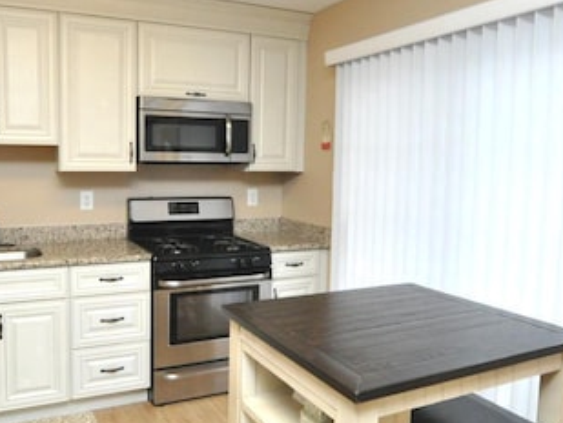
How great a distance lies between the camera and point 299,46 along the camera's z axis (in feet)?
12.2

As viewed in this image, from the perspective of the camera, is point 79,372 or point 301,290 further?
point 301,290

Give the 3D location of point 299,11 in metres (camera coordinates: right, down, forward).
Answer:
(0.10, -1.39, 3.59)

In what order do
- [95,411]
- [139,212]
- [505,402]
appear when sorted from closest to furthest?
1. [505,402]
2. [95,411]
3. [139,212]

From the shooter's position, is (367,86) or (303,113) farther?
(303,113)

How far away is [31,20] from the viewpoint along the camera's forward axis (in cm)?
276

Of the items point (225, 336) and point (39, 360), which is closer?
point (39, 360)

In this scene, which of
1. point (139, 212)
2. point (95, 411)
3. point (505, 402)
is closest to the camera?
point (505, 402)

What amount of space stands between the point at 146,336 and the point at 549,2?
255cm

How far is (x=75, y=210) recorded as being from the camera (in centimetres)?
328

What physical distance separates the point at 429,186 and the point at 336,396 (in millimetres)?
1610

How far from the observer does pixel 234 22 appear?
11.2 feet

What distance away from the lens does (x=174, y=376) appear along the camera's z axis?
3.03 m

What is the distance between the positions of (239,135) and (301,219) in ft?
2.66

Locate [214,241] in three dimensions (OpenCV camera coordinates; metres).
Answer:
(-0.47, 0.20, 3.41)

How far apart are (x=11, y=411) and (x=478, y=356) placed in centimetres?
243

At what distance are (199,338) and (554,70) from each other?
89.1 inches

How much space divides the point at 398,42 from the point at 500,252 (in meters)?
1.19

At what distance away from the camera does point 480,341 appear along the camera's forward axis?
5.41 feet

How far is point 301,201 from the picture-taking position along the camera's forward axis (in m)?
3.87

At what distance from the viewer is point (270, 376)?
1950 mm

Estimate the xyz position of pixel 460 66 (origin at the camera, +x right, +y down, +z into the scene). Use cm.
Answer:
(82, -69, 256)

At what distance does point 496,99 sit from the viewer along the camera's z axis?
240 cm
